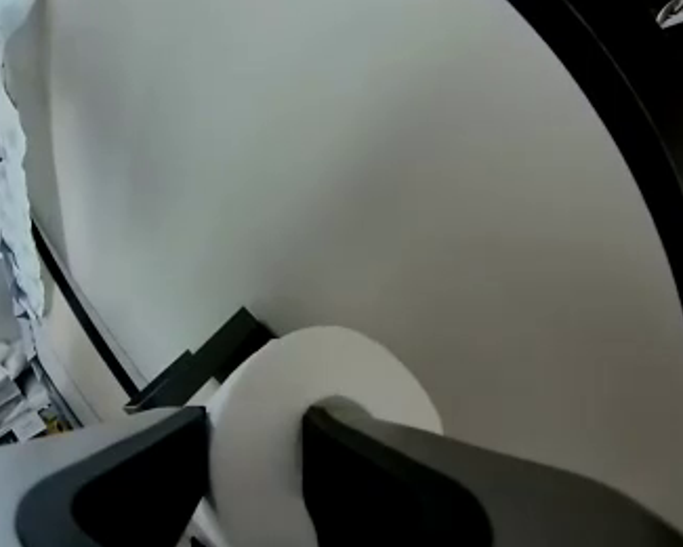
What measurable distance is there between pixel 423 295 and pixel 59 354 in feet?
5.180

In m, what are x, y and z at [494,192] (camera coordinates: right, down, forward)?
(0.055, -0.028, 0.111)

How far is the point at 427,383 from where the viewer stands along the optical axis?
0.174 meters

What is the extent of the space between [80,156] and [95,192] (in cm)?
4.5

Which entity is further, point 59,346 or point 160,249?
point 59,346

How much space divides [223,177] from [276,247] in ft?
0.169

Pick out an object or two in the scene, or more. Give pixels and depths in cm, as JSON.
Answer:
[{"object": "roll", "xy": [335, 360], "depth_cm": 10.6}, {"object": "holder", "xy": [194, 365], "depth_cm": 17.9}]

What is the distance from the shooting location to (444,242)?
13.0 centimetres

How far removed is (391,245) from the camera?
5.58 inches

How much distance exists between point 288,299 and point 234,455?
0.119 meters

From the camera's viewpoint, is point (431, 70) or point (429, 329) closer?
point (431, 70)

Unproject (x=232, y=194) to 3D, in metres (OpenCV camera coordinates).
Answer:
(-0.063, -0.047, 0.174)

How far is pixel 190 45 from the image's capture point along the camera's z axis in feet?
0.429

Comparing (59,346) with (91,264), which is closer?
(91,264)

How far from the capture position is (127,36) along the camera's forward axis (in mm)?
145

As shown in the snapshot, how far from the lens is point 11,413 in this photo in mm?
1797

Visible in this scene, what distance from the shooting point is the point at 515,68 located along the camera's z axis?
8.7 cm

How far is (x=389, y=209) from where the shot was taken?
134 millimetres
